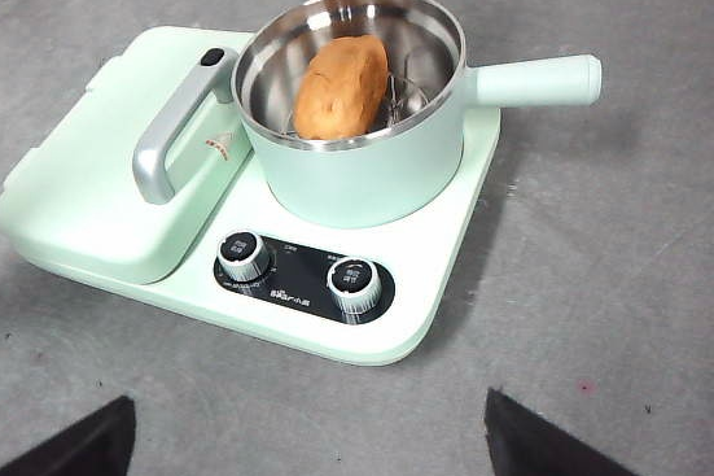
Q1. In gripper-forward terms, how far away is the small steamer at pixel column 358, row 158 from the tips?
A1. 25.5 centimetres.

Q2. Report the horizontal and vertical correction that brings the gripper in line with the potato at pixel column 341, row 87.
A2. 2.0 centimetres to the right, 4.7 centimetres up.

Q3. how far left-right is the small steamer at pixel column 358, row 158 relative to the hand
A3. 2.9 centimetres to the right.

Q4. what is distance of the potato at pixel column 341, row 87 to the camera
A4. 38.2 centimetres.

